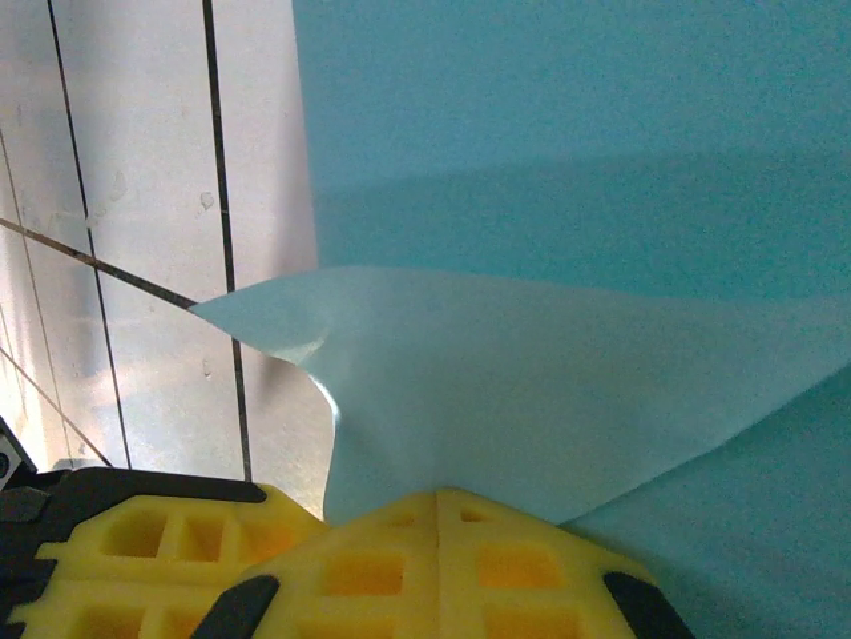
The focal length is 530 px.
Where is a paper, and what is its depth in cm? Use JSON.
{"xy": [545, 398], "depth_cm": 7.4}
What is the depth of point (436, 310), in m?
0.084
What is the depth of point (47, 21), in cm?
17.1
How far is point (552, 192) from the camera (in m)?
0.067
